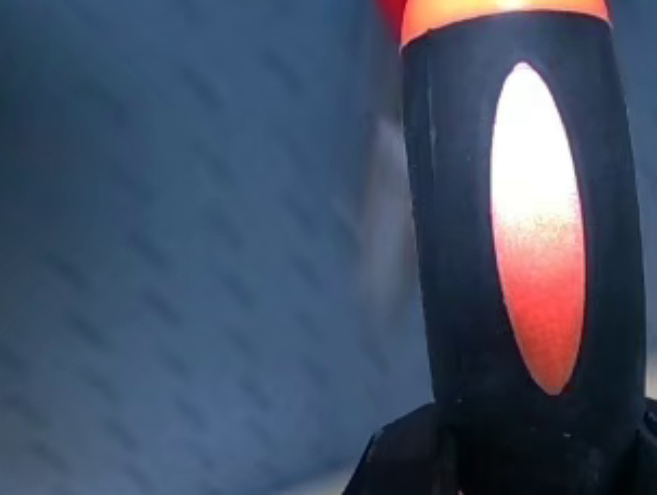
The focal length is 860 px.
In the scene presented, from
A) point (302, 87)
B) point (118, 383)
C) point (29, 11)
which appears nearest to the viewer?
point (29, 11)

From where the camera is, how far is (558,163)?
0.084 m

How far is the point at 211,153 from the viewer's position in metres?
0.277

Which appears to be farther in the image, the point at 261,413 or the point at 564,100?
the point at 261,413

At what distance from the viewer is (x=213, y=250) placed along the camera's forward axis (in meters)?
0.296

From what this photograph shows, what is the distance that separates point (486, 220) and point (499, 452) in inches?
0.96

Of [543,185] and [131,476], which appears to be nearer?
[543,185]

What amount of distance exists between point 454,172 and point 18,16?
0.185m

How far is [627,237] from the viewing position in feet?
0.282

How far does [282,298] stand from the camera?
0.317 m

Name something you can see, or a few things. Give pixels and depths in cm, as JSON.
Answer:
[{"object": "screwdriver", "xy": [527, 352], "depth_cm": 8.4}]

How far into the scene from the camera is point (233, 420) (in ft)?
1.119

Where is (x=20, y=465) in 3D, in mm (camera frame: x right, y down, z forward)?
(-110, 79, 321)

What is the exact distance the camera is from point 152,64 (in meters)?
0.257

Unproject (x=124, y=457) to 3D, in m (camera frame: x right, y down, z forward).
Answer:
(-0.077, 0.080, 0.333)

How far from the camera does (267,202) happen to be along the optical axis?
0.960 ft

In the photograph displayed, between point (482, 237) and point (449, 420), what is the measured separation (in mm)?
20

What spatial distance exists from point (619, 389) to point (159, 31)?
7.79 inches
